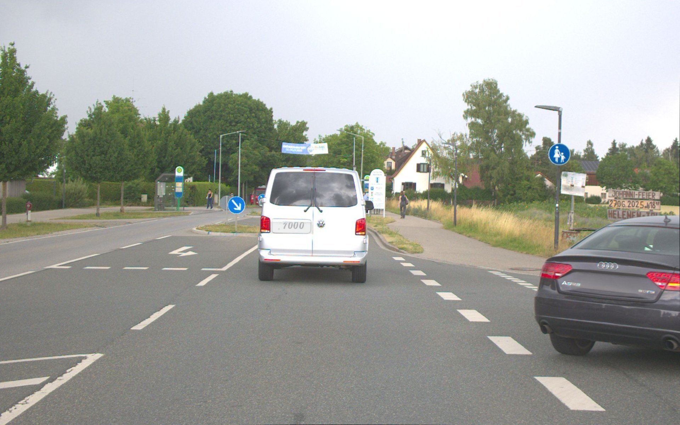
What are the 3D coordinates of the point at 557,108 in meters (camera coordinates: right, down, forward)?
(5.98, -2.71, 33.06)

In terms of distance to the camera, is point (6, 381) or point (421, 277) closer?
point (6, 381)

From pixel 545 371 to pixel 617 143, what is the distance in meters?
23.4

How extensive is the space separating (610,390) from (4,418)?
468 centimetres

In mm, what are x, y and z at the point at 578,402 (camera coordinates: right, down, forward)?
(1804, 1442, 9074)

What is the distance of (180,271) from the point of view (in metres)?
22.3

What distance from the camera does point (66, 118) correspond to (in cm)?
4948

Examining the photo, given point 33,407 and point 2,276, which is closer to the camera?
point 33,407

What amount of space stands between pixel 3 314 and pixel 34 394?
593 cm

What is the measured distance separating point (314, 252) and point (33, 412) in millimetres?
11762

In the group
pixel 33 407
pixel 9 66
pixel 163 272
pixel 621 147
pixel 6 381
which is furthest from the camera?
pixel 9 66

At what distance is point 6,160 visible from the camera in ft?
160

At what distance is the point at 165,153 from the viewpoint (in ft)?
254

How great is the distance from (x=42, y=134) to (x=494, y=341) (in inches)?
1528

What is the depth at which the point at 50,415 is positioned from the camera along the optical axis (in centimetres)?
813

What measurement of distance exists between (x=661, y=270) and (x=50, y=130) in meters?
41.7

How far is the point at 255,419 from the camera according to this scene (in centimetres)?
811

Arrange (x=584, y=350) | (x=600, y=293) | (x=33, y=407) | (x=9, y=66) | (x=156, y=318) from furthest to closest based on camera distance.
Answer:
(x=9, y=66), (x=156, y=318), (x=584, y=350), (x=600, y=293), (x=33, y=407)

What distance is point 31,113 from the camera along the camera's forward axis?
48.8 metres

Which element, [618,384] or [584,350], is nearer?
[618,384]

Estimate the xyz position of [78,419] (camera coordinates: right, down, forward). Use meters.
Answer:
(-1.71, 1.38, 7.98)

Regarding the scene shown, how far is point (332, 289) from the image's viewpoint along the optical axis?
18.9 meters

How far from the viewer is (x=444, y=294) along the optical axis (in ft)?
61.0
